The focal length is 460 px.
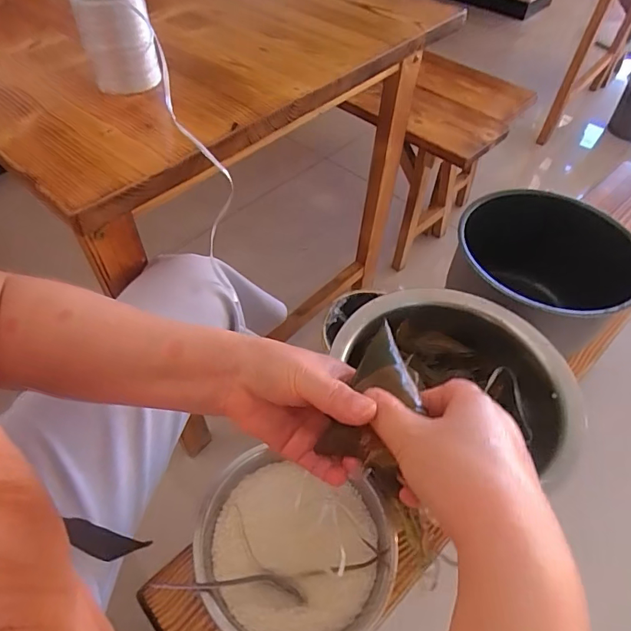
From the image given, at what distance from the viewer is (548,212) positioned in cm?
69.1

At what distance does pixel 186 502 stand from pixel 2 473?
0.81 m

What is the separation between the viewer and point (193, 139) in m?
0.45

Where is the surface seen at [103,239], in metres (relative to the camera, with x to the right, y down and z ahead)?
(-0.239, -0.086, 0.496)

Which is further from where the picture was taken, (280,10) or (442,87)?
(442,87)

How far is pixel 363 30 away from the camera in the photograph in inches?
25.58

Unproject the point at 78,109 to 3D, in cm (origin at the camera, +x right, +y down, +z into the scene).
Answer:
(-27.8, -24.1, 50.8)

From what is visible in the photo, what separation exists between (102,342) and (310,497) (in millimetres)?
303

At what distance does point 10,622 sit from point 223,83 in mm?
556

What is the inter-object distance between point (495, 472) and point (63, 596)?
0.27 metres

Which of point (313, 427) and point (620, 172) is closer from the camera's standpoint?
point (313, 427)

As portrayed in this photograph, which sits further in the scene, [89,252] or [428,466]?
[89,252]

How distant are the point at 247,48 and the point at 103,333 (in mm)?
463

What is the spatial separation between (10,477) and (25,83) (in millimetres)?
516

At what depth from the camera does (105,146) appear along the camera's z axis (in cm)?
45.6

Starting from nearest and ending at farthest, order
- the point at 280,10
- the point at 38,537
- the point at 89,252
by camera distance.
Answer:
1. the point at 38,537
2. the point at 89,252
3. the point at 280,10

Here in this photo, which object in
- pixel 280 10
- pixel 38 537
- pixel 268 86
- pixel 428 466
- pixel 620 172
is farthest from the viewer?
pixel 620 172

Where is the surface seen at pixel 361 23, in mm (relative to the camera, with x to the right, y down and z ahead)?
(68, -439, 670)

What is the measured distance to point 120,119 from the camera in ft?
1.61

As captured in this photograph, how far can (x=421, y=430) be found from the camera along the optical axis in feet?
0.81

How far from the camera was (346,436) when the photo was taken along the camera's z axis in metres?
0.30

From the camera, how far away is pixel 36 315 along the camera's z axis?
31.3 centimetres

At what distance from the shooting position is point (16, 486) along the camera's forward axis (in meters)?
0.27
